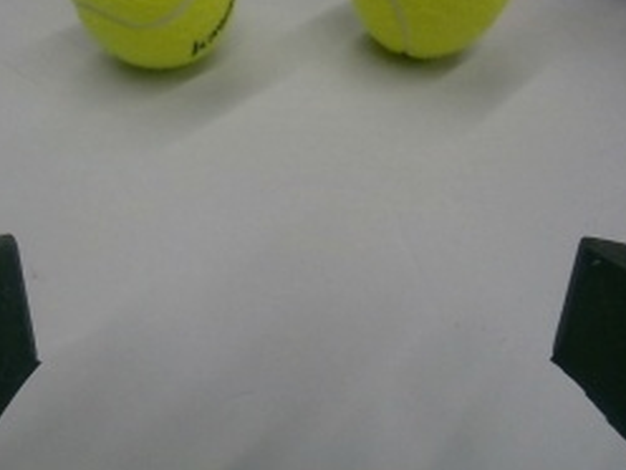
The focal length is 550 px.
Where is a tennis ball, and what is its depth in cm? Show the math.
Location: (157, 26)
Opposite edges: (87, 27), (223, 27)
Size in the image = 223 − 87 = 136 px
Physical size ≈ 5.2 cm
Depth = focal length × physical size ÷ size in the image = 550 × 5.2 ÷ 136 = 21.0 cm
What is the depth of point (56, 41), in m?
0.247
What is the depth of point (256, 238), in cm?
17.7
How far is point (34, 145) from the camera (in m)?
0.203
